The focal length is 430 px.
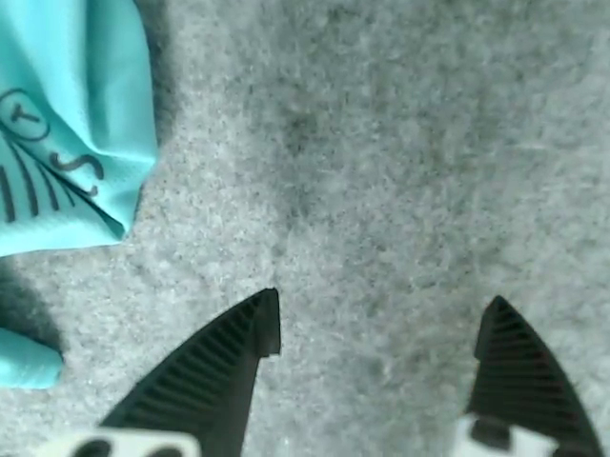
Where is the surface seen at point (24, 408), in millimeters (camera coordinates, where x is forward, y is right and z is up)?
(228, -143, -97)

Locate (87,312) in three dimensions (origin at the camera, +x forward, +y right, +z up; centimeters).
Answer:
(18.7, -8.9, -3.8)

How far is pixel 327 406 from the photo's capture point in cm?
21.7

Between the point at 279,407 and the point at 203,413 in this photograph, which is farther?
the point at 279,407

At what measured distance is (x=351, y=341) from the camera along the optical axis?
0.19 meters

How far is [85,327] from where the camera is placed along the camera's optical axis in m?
0.19

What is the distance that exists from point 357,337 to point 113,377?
0.12 metres

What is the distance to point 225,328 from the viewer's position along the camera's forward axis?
0.11 m

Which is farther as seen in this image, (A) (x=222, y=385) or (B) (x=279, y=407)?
(B) (x=279, y=407)

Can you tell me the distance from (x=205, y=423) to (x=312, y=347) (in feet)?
0.37

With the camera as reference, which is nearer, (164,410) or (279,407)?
(164,410)

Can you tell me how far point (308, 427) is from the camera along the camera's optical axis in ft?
0.75

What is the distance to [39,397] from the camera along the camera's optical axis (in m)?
0.22

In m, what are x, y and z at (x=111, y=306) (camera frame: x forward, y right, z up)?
(0.185, -0.078, -0.034)

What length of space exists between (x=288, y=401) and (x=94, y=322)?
0.10 m

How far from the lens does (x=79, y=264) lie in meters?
0.17

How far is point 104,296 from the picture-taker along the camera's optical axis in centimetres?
18.2

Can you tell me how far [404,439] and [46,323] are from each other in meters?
0.18

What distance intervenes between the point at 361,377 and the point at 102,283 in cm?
12.3

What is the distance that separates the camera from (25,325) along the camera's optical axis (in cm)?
19.1
